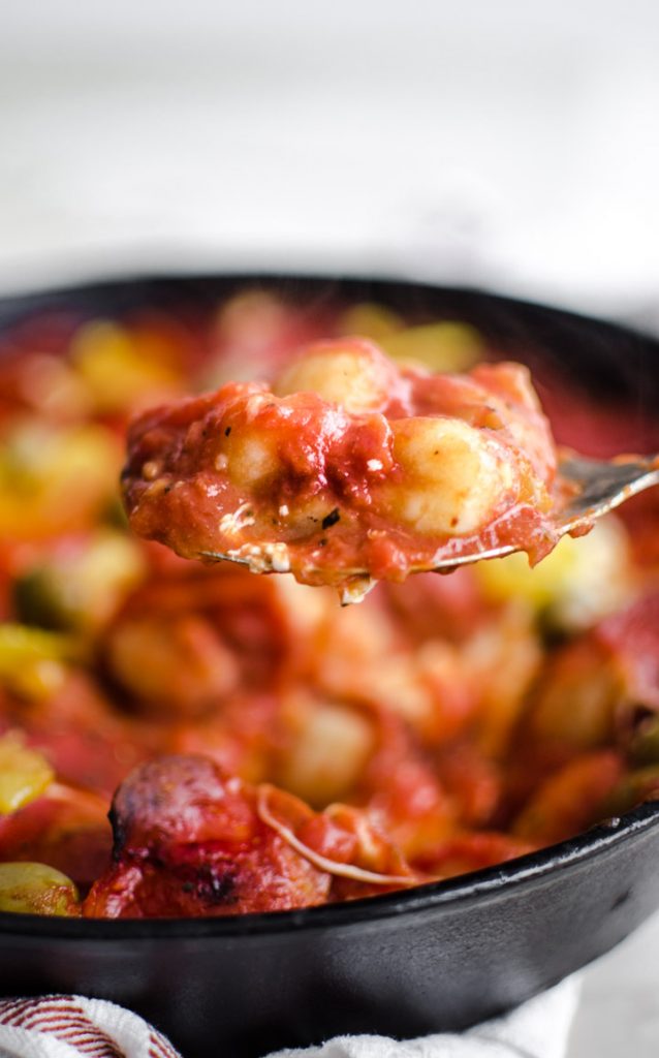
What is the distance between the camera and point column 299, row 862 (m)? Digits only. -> 0.316
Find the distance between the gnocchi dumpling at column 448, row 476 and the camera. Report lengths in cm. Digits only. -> 29.1
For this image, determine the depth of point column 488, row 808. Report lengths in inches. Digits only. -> 14.9
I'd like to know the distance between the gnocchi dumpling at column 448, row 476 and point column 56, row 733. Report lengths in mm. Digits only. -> 125
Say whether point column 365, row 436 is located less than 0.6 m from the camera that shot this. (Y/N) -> Y.
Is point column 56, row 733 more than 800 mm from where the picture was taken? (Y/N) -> N.
